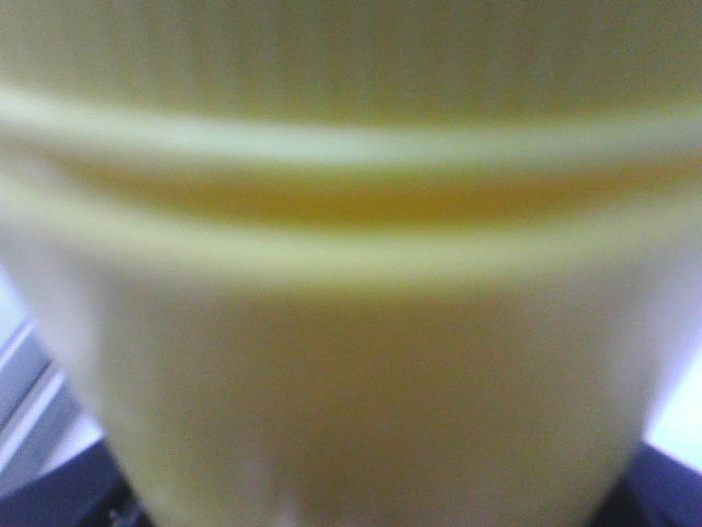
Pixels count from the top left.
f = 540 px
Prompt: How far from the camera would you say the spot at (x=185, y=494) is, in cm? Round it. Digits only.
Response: 7

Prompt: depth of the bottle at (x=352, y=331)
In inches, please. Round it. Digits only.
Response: 4

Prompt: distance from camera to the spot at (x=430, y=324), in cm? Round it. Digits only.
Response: 11

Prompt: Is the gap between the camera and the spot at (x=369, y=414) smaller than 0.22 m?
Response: Yes.

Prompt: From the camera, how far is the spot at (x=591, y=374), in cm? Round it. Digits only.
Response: 12

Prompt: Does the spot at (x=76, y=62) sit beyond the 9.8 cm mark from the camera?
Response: Yes.

